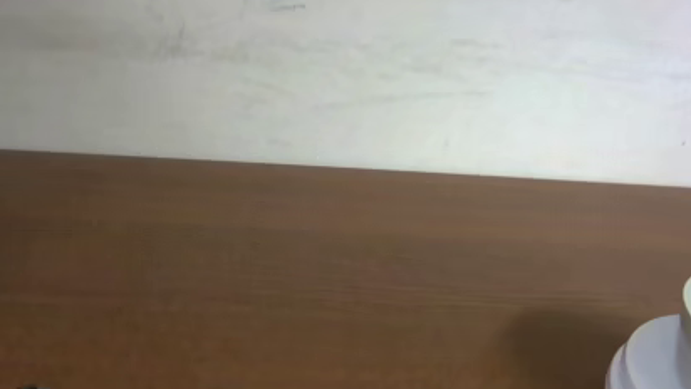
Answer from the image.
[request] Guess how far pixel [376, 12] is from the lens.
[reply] 0.562 m
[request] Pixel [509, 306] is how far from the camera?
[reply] 0.414 m
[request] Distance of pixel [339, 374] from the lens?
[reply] 0.335 m
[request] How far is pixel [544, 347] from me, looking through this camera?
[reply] 0.373 m
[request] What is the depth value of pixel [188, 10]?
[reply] 0.557 m
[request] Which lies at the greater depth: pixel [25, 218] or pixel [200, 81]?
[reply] Pixel [200, 81]
